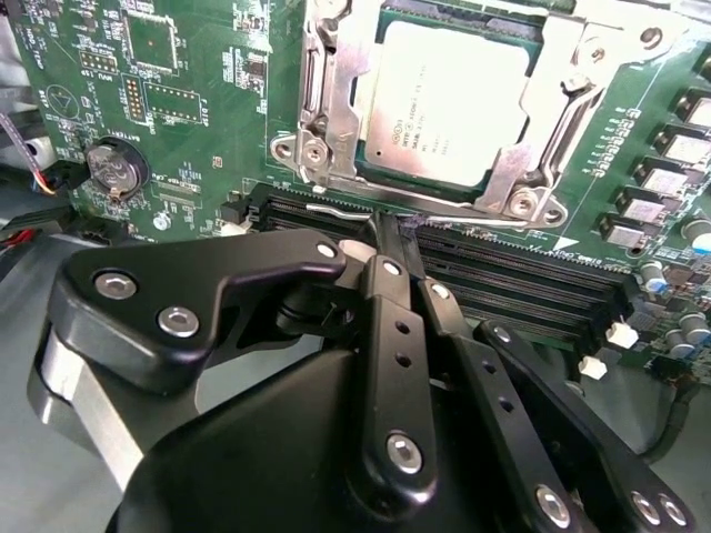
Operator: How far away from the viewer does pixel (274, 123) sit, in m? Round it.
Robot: Depth: 0.15 m.
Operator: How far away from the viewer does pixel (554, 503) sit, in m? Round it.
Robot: Depth: 0.06 m.
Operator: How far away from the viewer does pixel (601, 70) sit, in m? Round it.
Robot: Depth: 0.11 m.
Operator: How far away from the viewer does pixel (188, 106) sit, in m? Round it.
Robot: Depth: 0.15 m.
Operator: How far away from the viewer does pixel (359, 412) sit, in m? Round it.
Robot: Depth: 0.07 m.
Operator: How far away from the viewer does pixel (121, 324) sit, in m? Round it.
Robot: Depth: 0.07 m.
